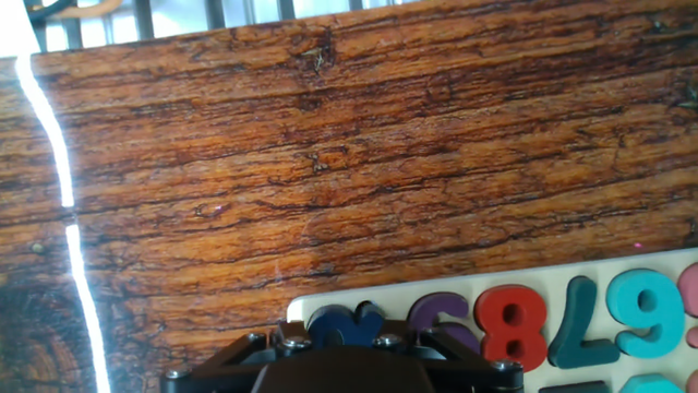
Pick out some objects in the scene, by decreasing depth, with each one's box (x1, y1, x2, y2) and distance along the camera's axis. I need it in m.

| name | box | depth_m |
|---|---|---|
| white number puzzle board | [287, 249, 698, 393] | 0.272 |
| red number eight | [474, 285, 547, 372] | 0.268 |
| turquoise number piece | [606, 270, 685, 358] | 0.265 |
| purple number piece | [408, 293, 480, 354] | 0.265 |

